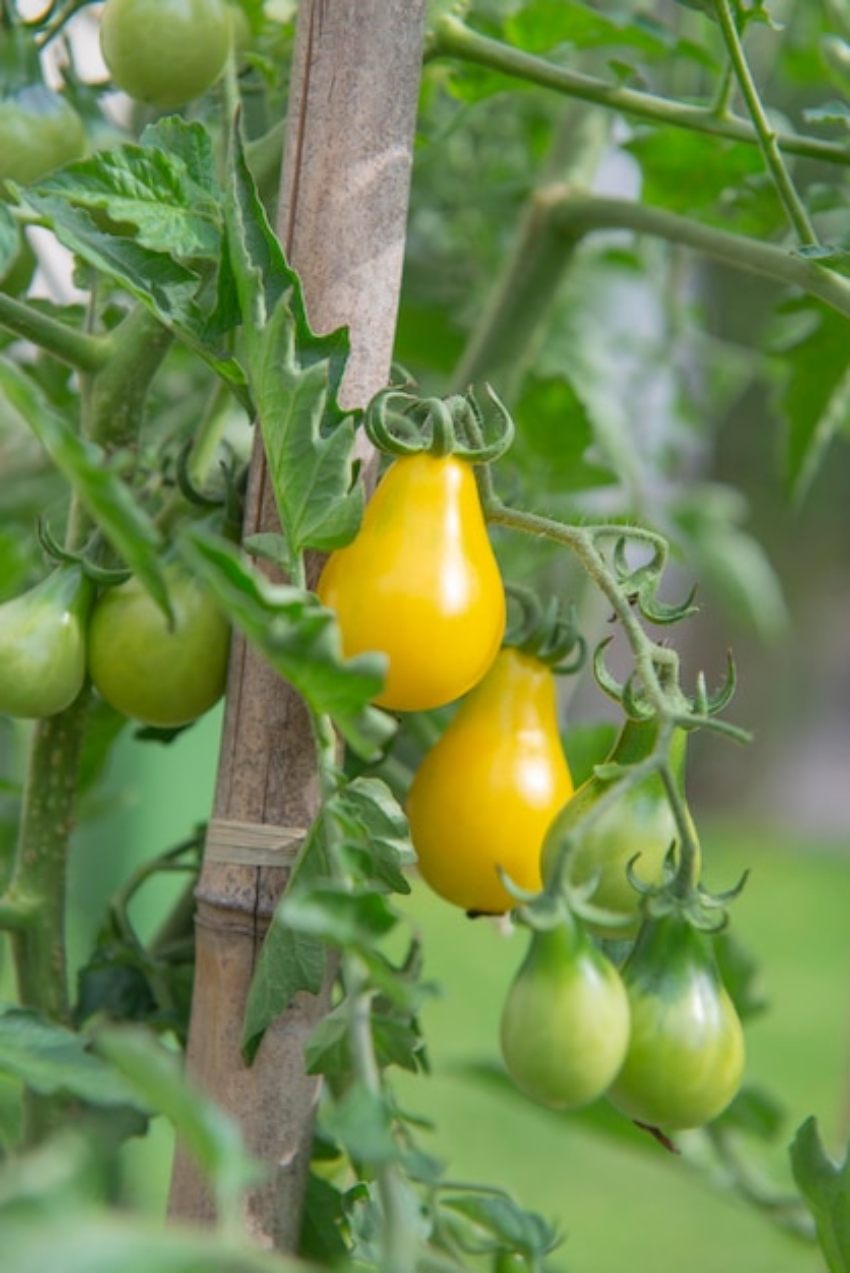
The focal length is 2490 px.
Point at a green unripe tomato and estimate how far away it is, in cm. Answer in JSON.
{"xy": [678, 1032], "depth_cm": 41.3}
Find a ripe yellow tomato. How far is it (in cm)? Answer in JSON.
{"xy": [491, 787], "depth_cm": 48.1}
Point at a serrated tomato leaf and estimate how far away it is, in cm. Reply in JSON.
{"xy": [293, 383], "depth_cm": 41.8}
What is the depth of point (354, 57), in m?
0.46
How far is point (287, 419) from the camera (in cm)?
42.3
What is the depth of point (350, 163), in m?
0.47
